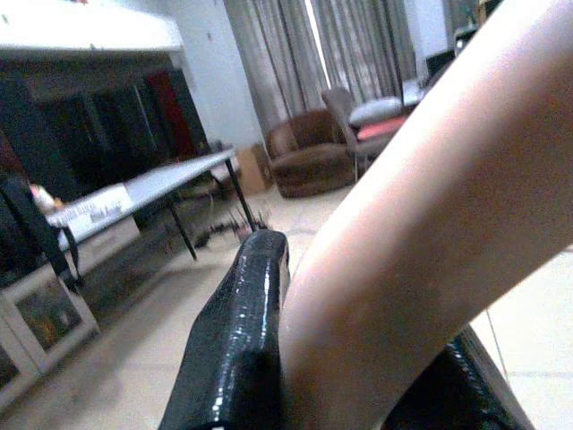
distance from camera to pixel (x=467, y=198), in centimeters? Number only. 6.1
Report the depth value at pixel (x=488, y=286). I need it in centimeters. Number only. 6.6
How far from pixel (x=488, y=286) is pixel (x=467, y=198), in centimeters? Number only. 1.8
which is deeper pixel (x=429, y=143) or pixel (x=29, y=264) pixel (x=29, y=264)
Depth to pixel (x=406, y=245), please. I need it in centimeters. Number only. 6.6
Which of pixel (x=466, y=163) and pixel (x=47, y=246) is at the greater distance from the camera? pixel (x=47, y=246)
